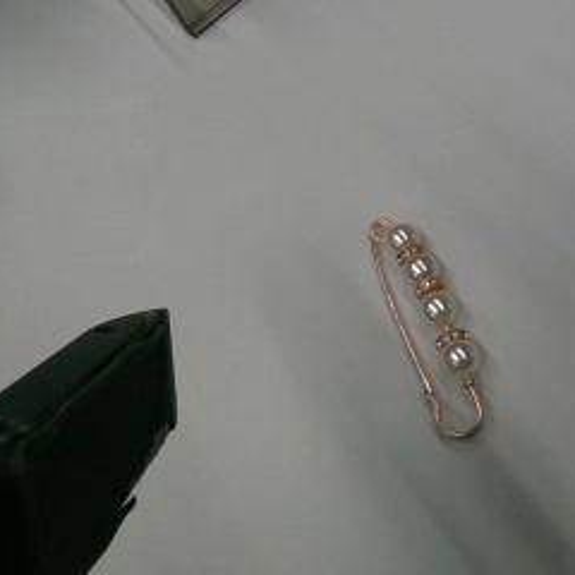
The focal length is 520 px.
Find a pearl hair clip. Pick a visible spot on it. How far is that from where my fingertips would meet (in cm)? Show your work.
Where the fingertips would meet: at (409, 317), depth ≈ 11.2 cm
Pearl hair clip: at (396, 233), depth ≈ 17.5 cm
Ahead = object depth - fingertip depth = 17.5 - 11.2 = 6.3 cm
Right of the fingertips ≈ 0.1 cm
Down from the fingertips ≈ -2.4 cm
Total distance = √(ahead² + right² + down²) = √(6.3² + 0.1² + (-2.4)²) = 6.7 cm
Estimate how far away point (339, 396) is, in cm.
16.2
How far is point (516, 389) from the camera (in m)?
0.152
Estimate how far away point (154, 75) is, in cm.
23.1
